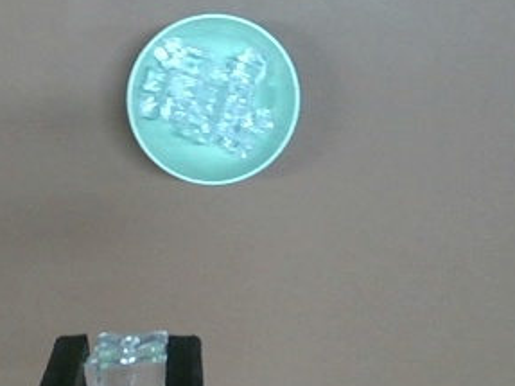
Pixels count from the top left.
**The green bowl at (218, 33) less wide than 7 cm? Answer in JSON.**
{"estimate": false}

